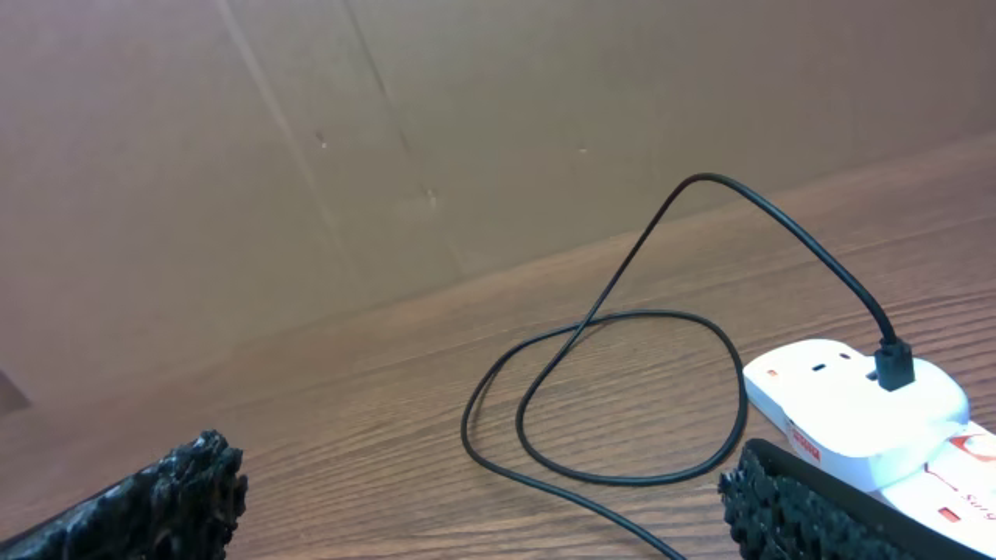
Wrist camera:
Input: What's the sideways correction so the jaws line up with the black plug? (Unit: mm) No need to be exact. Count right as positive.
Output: 175
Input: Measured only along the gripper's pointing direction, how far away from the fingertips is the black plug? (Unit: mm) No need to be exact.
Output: 115
